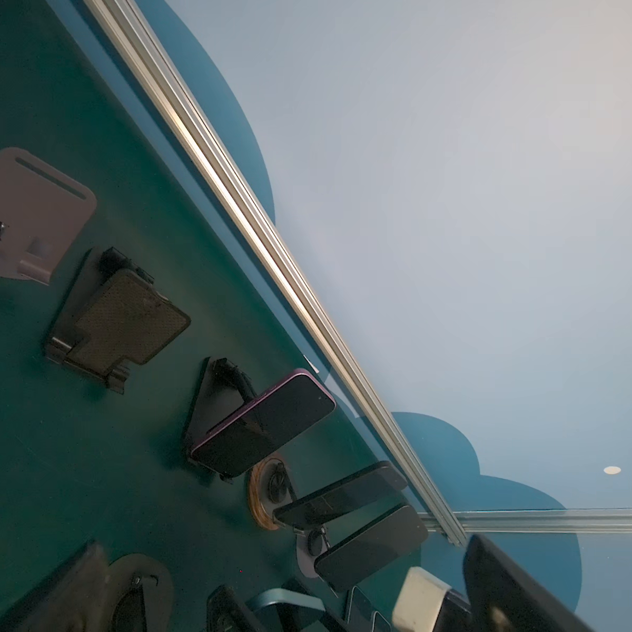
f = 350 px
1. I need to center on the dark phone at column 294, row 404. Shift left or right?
Right, that's it.
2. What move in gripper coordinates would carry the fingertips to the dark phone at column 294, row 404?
You'd move 1.2 cm right, 11.0 cm down and 22.3 cm forward.
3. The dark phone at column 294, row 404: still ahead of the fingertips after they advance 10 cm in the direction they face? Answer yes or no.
yes
